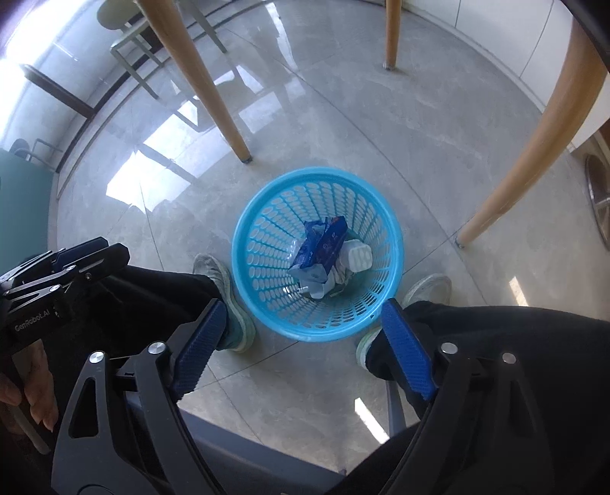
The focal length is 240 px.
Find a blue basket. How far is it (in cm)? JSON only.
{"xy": [314, 193], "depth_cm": 42.8}
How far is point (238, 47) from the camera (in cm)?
86.7
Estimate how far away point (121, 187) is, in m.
0.851
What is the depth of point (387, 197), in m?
0.586
